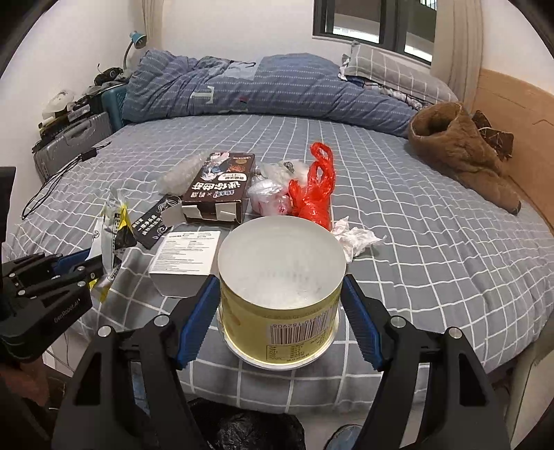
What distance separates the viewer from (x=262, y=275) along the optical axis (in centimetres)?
9.7

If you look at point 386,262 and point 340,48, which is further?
point 340,48

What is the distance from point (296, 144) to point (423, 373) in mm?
594

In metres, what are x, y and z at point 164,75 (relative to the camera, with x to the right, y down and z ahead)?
(-0.562, -0.728, 0.719)

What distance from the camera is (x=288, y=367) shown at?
109mm

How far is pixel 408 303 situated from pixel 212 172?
0.34m

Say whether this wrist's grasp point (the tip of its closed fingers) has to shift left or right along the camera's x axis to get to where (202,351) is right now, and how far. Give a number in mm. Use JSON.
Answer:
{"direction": "left", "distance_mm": 78}

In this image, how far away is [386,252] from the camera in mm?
277

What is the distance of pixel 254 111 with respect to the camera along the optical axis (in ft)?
2.73

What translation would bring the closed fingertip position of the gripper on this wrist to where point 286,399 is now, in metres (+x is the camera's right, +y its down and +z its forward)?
(0.004, 0.130, 0.027)

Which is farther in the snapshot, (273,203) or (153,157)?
(153,157)

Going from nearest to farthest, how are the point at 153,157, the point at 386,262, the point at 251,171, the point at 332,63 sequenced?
the point at 386,262
the point at 251,171
the point at 153,157
the point at 332,63

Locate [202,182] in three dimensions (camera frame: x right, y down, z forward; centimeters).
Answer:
(-12.2, -6.9, 31.0)

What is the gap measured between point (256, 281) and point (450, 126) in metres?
0.73

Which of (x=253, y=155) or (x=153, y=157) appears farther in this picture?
(x=153, y=157)

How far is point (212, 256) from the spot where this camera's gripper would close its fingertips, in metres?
0.11

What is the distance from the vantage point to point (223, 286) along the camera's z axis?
3.75 inches

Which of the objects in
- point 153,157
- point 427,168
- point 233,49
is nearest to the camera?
point 153,157

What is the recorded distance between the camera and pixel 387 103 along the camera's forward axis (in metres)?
0.71

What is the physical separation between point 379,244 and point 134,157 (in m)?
0.66

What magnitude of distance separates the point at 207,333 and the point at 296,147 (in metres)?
0.52

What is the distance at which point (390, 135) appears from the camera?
0.79 metres

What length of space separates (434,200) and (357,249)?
296 millimetres

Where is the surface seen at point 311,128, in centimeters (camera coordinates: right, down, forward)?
(11.3, -36.7, 73.3)

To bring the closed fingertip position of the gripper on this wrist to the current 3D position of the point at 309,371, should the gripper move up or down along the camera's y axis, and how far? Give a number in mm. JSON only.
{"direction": "down", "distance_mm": 98}

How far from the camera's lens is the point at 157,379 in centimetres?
4.2

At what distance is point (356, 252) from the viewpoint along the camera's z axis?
260 millimetres
